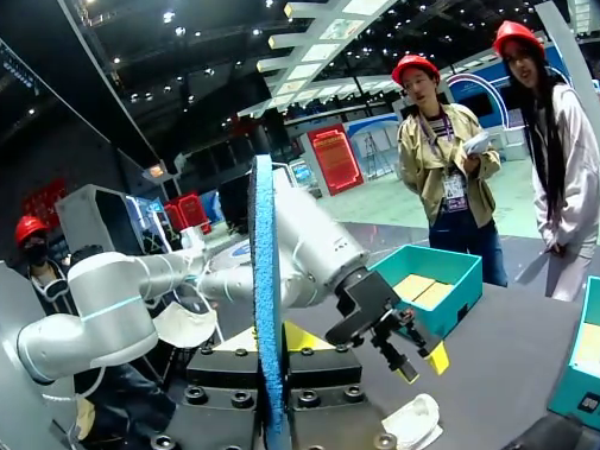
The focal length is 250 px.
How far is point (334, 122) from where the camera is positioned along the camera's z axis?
28.138 feet

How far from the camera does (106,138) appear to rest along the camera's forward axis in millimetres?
6000

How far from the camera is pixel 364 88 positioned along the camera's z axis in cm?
846.3

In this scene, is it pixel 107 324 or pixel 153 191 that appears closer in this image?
pixel 107 324

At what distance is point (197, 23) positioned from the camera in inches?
160.73

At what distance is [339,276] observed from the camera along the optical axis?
1.156 feet

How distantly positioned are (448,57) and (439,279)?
32.947 feet

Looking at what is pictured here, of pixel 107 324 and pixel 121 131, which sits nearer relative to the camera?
pixel 107 324

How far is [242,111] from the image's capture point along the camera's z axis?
7.66 meters

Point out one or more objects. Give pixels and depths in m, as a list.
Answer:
- insole (266, 316): 0.084 m
- shoe (411, 423): 0.323 m

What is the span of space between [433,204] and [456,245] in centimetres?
24.9

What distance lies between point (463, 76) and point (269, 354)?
335.72 inches

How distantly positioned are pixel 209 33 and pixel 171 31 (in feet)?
3.26

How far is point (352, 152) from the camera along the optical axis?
26.764ft

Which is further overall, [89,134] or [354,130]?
[354,130]

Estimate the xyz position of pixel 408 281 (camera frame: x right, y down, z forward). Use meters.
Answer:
(0.447, 0.228, 0.949)

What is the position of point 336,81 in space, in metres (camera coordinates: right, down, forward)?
(1.479, -5.322, 8.222)

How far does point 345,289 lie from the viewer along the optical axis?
339 millimetres
